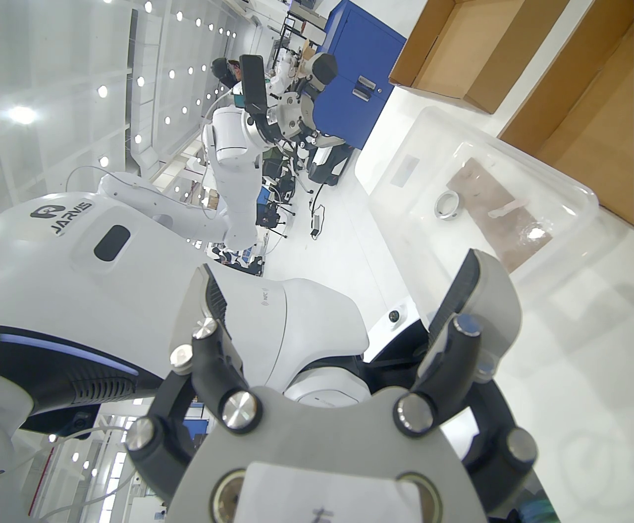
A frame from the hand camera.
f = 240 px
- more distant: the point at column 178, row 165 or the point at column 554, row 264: point at column 178, row 165
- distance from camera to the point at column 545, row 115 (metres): 0.262
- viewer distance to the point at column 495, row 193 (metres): 0.335
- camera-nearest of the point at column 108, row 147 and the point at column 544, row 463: point at column 544, row 463
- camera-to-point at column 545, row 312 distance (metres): 0.252
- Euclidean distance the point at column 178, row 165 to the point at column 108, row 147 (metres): 1.548
